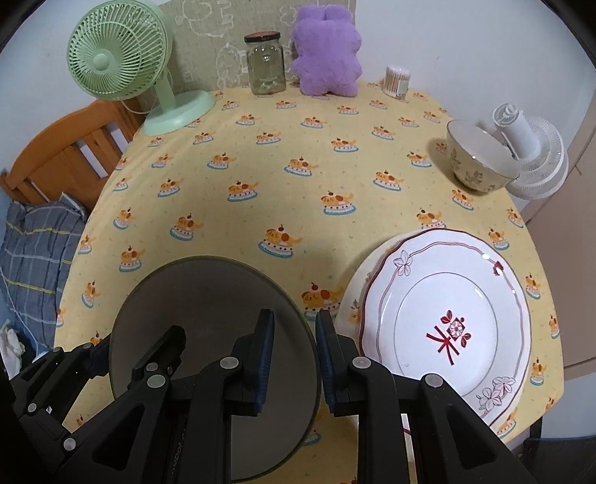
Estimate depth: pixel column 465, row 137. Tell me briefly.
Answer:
0.282 meters.
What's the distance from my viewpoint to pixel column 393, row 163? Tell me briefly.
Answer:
That's 0.315 meters.
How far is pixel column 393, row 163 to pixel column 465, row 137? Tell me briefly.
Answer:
Roughly 0.141 meters in a straight line.
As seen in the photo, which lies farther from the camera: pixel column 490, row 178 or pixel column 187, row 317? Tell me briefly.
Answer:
Pixel column 490, row 178, it's more distant.
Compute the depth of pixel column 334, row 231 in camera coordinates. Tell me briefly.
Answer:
0.256 meters.
